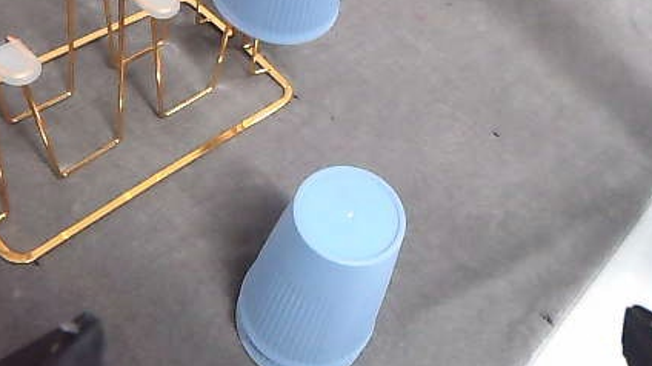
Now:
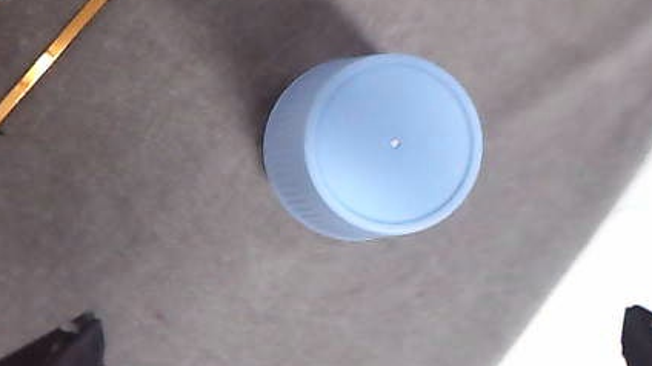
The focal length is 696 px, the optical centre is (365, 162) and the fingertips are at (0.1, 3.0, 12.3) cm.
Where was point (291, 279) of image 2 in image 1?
out of view
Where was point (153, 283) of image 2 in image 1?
out of view
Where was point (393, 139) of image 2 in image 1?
[346, 213]
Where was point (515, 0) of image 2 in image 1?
[431, 234]
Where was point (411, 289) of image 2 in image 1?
out of view
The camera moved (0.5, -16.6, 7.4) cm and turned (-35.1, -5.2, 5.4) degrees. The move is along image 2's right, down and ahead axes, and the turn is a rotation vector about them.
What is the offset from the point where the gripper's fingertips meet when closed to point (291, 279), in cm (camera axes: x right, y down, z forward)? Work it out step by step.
Same point in image 1: out of view, so can't triangulate
Estimated depth ≈ 33.8 cm
Right of the camera = (x − centre x) × depth / focal length = (291 − 365) × 33.8 / 696 = -3.6 cm
Down from the camera = (y − centre y) × depth / focal length = (279 − 162) × 33.8 / 696 = 5.7 cm
From the fingertips = (right, down, depth) − fingertips = (-3.6, 5.7, 33.8) − (0.1, 3.0, 12.3) = (-3.7, 2.7, 21.5) cm
Between the fingers? no
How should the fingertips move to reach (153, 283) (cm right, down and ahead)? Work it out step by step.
Same point in image 1: out of view, so can't triangulate
Estimated depth ≈ 33.0 cm
Right of the camera = (x − centre x) × depth / focal length = (153 − 365) × 33.0 / 696 = -10.1 cm
Down from the camera = (y − centre y) × depth / focal length = (283 − 162) × 33.0 / 696 = 5.7 cm
From the fingertips = (right, down, depth) − fingertips = (-10.1, 5.7, 33.0) − (0.1, 3.0, 12.3) = (-10.2, 2.7, 20.7) cm
Between the fingers? no
